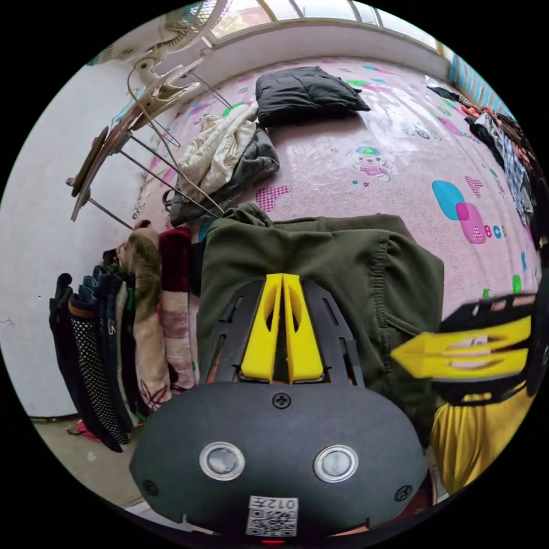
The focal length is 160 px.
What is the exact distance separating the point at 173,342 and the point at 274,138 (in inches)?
29.63

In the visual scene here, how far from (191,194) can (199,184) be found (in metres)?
0.048

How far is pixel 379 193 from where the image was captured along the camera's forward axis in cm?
35.2

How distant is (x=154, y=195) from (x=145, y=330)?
2.057ft

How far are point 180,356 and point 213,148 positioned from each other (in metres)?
0.616

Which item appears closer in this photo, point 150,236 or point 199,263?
point 150,236

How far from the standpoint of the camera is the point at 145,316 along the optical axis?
1.017 feet

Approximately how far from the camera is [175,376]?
0.365m

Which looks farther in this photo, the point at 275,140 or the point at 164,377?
the point at 275,140

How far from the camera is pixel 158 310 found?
13.37 inches

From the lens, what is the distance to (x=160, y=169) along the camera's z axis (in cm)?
60.7

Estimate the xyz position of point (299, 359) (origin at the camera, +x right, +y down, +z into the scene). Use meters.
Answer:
(0.011, 0.036, 0.066)

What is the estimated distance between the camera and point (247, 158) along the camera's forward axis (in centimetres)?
37.8

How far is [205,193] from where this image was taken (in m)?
0.413

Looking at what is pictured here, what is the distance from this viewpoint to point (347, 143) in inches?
14.96

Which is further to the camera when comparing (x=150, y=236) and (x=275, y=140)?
(x=275, y=140)

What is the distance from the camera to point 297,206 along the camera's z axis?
39.5 cm

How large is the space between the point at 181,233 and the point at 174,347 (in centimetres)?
34.0

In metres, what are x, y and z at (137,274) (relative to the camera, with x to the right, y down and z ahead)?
(-0.348, -0.013, 0.314)

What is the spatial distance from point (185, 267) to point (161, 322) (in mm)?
172

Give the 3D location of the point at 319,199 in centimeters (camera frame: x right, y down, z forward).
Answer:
(11.4, -21.0, 38.4)
